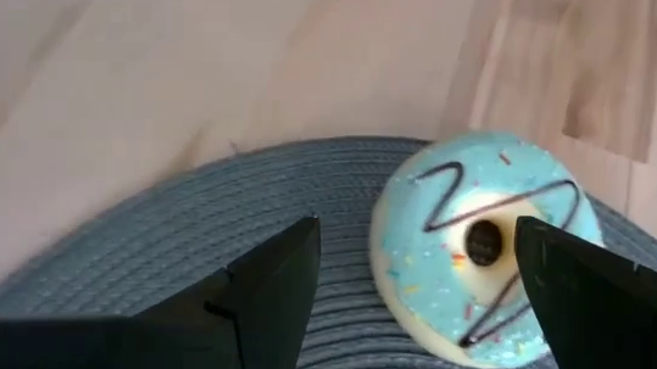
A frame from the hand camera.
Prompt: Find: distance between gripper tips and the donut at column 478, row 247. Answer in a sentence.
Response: The donut at column 478, row 247 lies roughly 1.5 in from the fingertips.

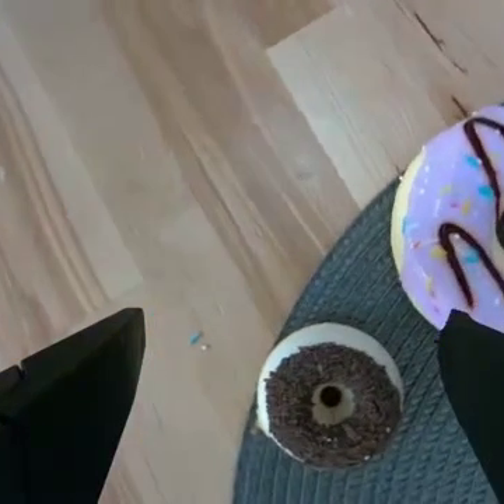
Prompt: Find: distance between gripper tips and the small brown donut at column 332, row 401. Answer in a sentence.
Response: The small brown donut at column 332, row 401 lies roughly 2.1 in from the fingertips.

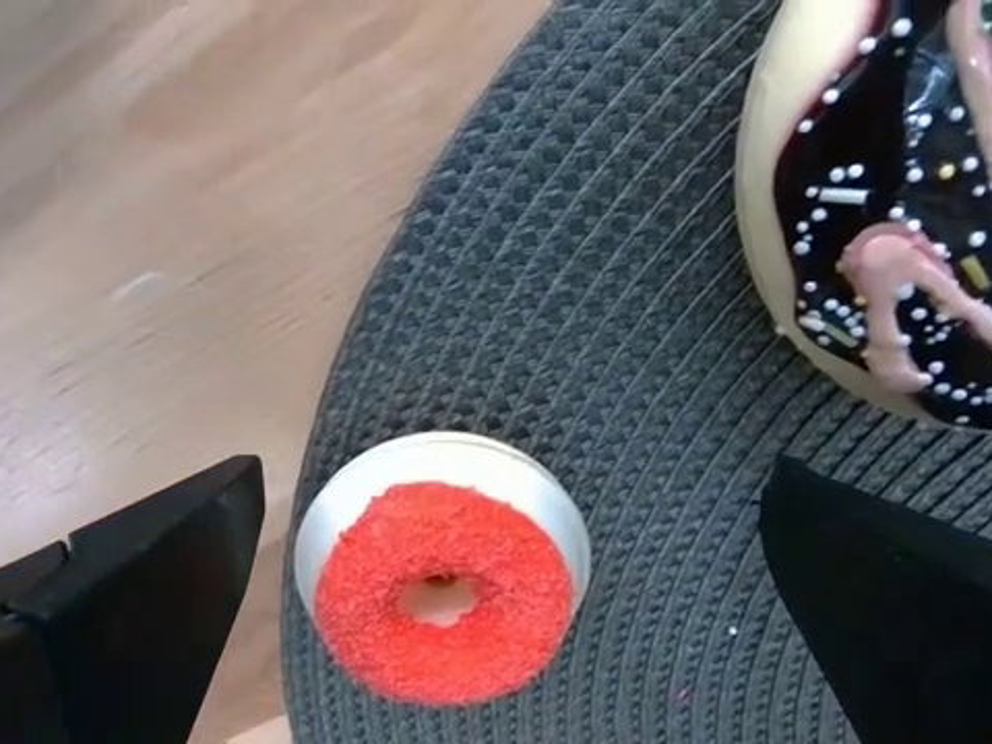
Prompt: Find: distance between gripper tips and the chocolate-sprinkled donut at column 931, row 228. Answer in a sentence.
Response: The chocolate-sprinkled donut at column 931, row 228 lies roughly 2.6 in from the fingertips.

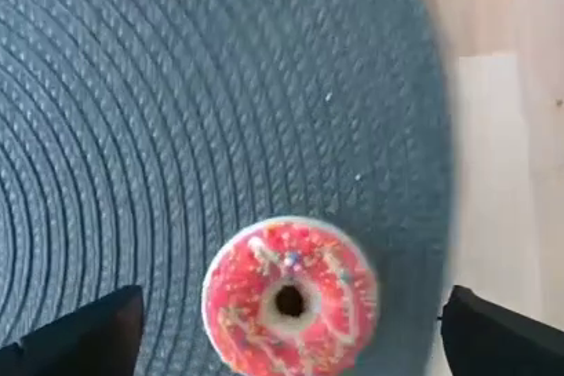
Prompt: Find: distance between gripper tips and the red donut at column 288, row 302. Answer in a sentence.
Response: The red donut at column 288, row 302 lies roughly 0.3 in from the fingertips.

